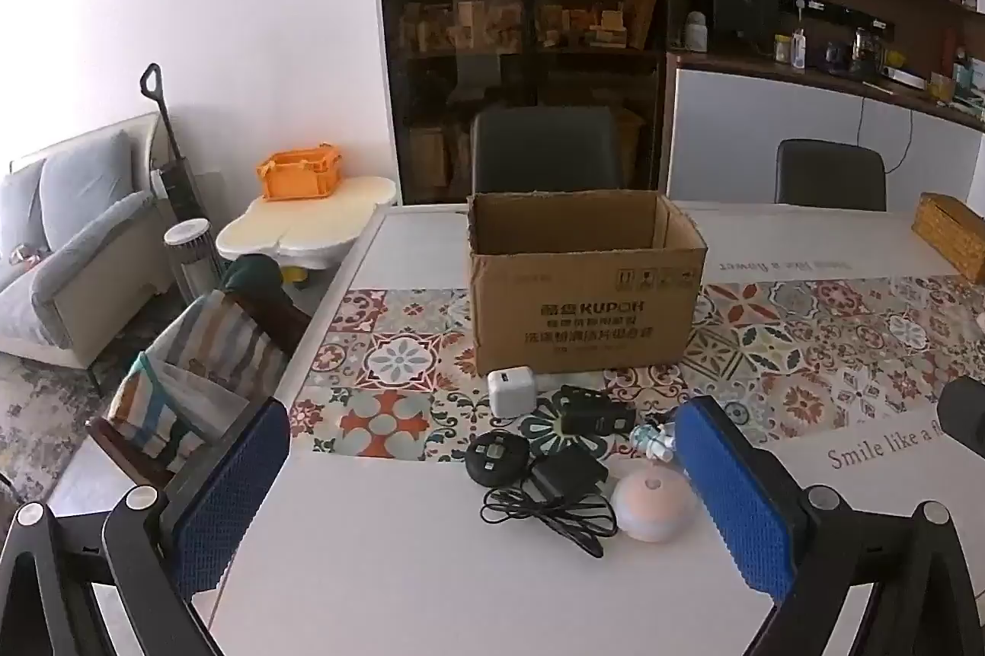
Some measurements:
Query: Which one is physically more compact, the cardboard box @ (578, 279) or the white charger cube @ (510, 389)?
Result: white charger cube
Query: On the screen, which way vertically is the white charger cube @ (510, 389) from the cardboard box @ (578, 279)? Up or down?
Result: down
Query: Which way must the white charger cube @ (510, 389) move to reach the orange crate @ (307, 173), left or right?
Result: left
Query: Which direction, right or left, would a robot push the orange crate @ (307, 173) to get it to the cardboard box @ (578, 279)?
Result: right
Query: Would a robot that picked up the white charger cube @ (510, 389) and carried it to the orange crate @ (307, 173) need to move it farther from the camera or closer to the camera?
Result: farther
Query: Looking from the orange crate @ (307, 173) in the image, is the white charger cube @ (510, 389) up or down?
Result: down
